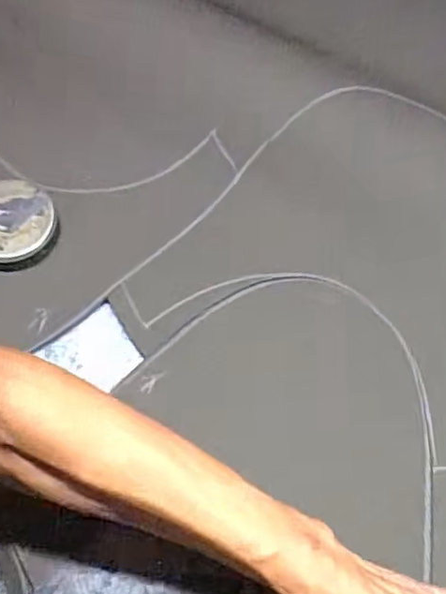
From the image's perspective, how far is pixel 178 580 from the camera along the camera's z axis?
0.410m

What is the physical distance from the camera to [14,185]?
50.1cm

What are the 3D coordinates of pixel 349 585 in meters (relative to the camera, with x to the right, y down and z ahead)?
(0.077, 0.175, 0.349)

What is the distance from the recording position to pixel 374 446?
0.485 meters

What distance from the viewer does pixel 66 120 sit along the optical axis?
61.4 centimetres

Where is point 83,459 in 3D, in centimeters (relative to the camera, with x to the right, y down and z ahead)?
(-7.5, 8.8, 31.4)

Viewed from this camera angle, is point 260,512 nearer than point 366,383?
Yes

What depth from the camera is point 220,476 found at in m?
0.347

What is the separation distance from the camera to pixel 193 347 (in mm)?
461

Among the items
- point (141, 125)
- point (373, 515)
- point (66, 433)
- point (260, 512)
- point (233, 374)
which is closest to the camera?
point (66, 433)

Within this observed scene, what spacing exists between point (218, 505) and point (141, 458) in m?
0.055

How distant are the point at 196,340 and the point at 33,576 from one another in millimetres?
206

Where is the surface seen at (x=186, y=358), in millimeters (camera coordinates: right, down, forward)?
(-28, 48, 461)

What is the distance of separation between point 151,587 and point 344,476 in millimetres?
189

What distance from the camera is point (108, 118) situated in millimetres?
619

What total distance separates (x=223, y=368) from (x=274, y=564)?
0.523 ft

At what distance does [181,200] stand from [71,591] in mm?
448

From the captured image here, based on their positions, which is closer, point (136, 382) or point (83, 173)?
point (136, 382)

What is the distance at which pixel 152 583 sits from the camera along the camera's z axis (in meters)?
0.408

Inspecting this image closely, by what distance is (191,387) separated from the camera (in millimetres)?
464

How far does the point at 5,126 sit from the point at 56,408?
1.370 feet

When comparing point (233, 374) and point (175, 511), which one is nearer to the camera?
point (175, 511)

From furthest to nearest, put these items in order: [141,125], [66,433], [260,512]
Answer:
[141,125] → [260,512] → [66,433]
